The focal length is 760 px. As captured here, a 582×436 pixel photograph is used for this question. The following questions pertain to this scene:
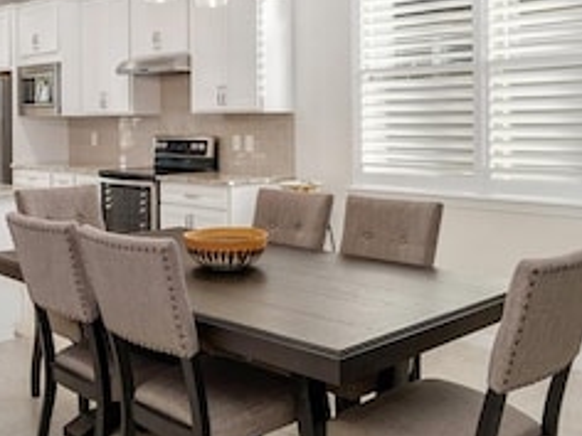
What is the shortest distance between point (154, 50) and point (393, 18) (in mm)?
2092

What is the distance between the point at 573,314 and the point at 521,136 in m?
2.18

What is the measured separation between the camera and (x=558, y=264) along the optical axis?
6.16ft

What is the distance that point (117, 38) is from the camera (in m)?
5.97

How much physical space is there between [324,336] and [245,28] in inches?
133

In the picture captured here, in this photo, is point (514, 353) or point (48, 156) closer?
point (514, 353)

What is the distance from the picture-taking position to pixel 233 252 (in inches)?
107

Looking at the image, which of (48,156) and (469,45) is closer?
(469,45)

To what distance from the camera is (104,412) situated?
8.22 feet

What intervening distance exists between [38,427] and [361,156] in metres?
2.51

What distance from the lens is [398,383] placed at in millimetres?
2686

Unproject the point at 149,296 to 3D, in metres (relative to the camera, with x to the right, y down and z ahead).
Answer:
(-0.40, 0.21, 2.10)

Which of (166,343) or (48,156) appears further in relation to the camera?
(48,156)

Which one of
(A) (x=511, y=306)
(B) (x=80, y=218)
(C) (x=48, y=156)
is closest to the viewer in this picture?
(A) (x=511, y=306)

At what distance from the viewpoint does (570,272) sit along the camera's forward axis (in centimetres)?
194

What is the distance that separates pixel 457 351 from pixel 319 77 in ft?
6.09

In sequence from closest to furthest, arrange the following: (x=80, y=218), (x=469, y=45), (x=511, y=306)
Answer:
(x=511, y=306) < (x=80, y=218) < (x=469, y=45)

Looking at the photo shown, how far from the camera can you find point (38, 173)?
6451 mm

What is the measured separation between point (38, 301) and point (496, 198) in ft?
8.34

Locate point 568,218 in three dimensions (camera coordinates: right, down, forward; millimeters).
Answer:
(1375, -23, 3964)

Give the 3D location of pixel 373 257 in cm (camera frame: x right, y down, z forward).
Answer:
(32, 14, 315)

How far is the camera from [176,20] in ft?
18.0

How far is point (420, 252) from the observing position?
120 inches
